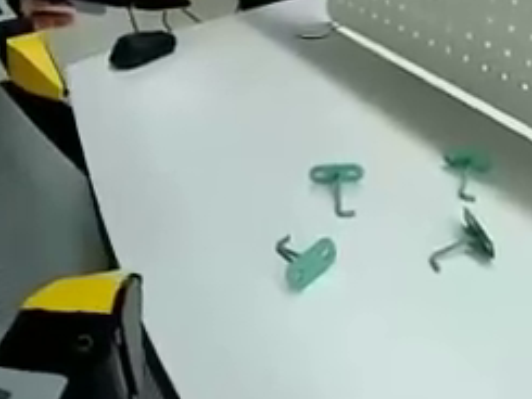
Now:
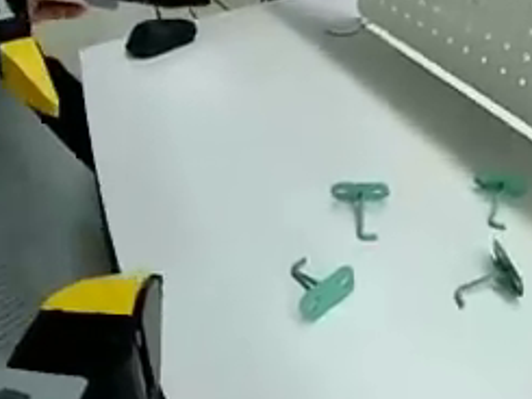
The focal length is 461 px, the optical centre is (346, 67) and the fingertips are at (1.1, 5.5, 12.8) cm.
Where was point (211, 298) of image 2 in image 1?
[202, 276]
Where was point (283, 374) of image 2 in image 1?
[272, 342]
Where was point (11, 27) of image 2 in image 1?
[16, 25]
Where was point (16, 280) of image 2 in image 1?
[23, 267]
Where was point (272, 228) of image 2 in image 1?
[255, 210]
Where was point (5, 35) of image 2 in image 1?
[11, 32]
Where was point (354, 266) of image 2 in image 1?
[335, 240]
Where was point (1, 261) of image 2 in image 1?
[9, 249]
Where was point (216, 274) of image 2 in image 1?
[205, 255]
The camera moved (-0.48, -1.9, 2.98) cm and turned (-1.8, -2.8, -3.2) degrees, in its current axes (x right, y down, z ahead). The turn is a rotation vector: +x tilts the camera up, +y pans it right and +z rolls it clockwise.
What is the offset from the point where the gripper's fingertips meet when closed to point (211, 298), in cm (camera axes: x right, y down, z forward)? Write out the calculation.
Same point in image 1: (202, 276)
Lens distortion: too large to triangulate
Estimated depth ≈ 26.6 cm
Right of the camera ≈ -8.8 cm
Down from the camera ≈ 15.2 cm
From the fingertips = (right, down, depth) - fingertips = (-8.8, 15.2, 26.6) - (1.1, 5.5, 12.8) = (-9.9, 9.7, 13.8) cm
Between the fingers? no
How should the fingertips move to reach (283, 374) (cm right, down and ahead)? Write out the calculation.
Same point in image 1: (272, 342)
Lens distortion: too large to triangulate
Estimated depth ≈ 22.1 cm
Right of the camera ≈ -3.6 cm
Down from the camera ≈ 17.8 cm
From the fingertips = (right, down, depth) - fingertips = (-3.6, 17.8, 22.1) - (1.1, 5.5, 12.8) = (-4.7, 12.3, 9.3) cm
Between the fingers? no
